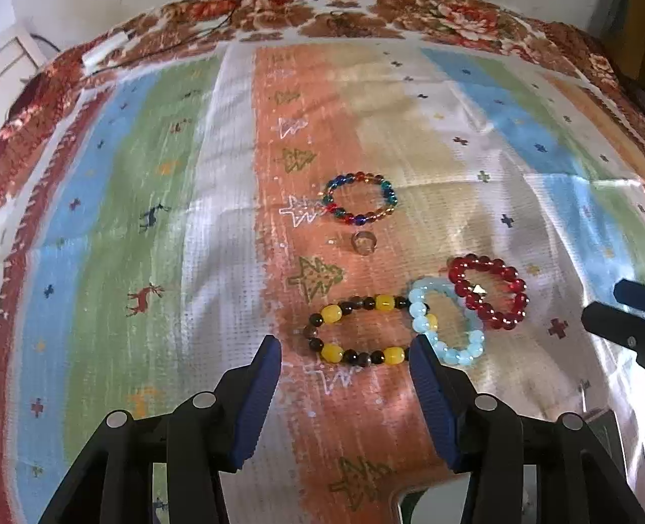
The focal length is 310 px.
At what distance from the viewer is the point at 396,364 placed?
0.198 metres

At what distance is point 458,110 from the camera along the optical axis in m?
0.365

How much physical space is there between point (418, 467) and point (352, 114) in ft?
1.200

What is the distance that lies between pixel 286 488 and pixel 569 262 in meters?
0.312

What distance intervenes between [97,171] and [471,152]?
0.460 metres

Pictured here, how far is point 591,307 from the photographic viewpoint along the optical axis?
11.9 centimetres

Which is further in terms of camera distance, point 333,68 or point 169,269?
point 333,68

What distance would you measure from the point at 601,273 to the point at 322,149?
339mm

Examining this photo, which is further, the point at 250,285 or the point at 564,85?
the point at 564,85

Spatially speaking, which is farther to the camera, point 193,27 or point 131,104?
point 193,27

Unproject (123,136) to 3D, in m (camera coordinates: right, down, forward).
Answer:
(-0.283, -0.177, 0.344)

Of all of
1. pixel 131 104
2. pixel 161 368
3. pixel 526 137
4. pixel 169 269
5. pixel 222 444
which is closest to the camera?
pixel 222 444

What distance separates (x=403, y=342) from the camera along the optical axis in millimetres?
208

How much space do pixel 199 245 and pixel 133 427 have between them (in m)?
0.199

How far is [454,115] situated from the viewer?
355 mm

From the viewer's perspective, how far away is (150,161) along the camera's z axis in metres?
0.309

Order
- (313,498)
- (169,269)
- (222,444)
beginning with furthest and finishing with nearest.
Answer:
(169,269) → (313,498) → (222,444)

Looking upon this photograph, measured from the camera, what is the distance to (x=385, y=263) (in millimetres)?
243

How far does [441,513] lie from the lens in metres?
0.139

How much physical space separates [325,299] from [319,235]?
5.9cm

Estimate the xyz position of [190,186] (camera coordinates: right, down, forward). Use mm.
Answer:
(-134, -76, 286)

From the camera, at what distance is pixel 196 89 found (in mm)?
395

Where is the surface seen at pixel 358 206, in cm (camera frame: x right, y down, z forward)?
(3.2, -4.9, 27.2)
